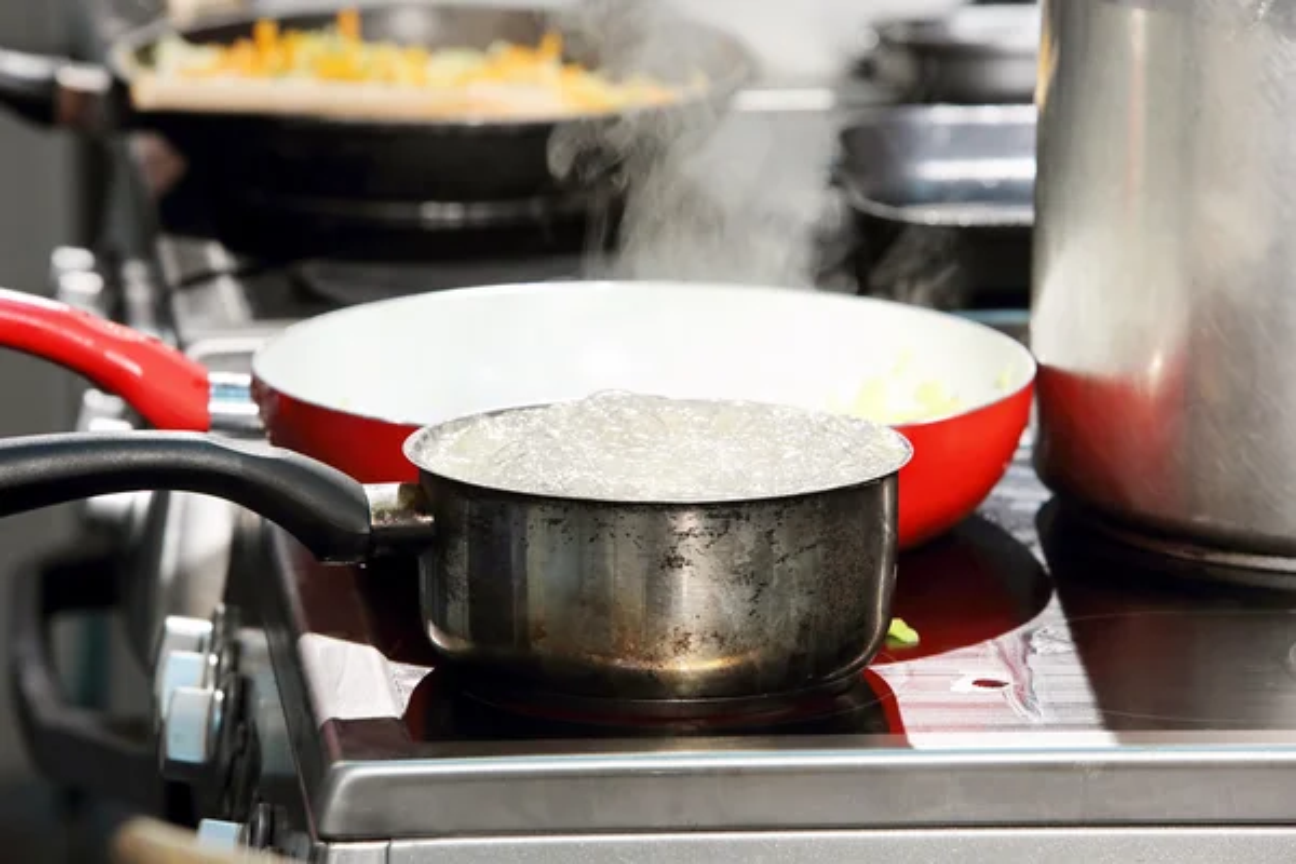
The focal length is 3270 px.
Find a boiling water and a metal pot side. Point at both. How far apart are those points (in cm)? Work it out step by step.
Boiling water: at (662, 450), depth ≈ 106.2 cm
Metal pot side: at (659, 590), depth ≈ 100.3 cm
Gap in the image plane ≈ 4.3 cm
Depth gap = 106.2 − 100.3 = 5.9 cm
Distance = √(gap in the image plane² + depth gap²) = √(4.3² + 5.9²) = 7.3 cm
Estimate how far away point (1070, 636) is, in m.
1.11
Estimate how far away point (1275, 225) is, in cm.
112.4
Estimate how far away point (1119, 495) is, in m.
1.18
